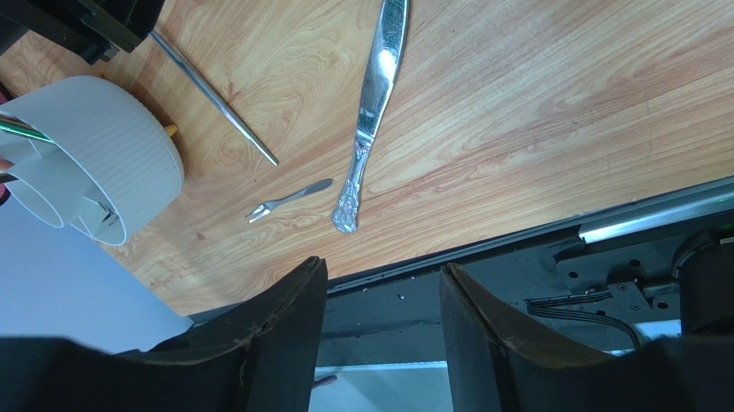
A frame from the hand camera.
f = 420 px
| the round white holder width across | 0.143 meters |
| depth reading for the long silver knife located at <392, 26> | 0.240 meters |
| the round white holder depth (from camera) | 0.353 meters |
